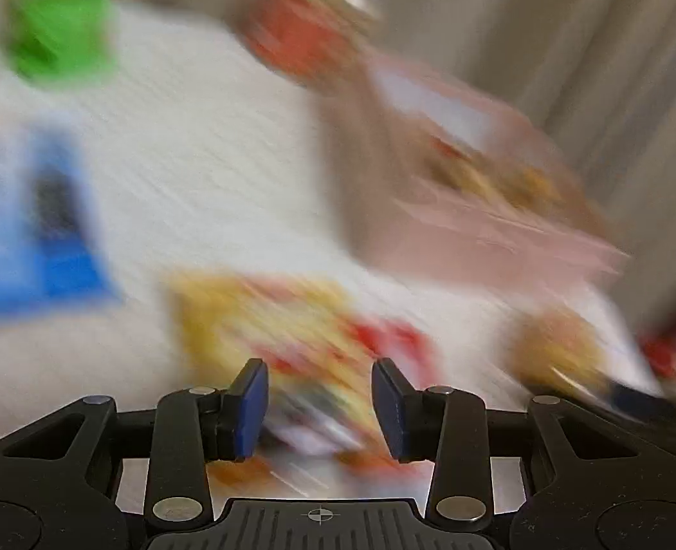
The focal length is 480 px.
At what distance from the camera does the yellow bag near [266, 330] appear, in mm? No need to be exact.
205 mm
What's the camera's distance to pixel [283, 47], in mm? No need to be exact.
411 mm
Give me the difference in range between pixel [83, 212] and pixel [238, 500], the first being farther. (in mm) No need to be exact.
147 mm
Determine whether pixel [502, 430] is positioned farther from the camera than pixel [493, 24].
no
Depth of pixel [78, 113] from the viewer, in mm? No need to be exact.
274 mm
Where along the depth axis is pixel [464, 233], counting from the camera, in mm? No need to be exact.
278 mm
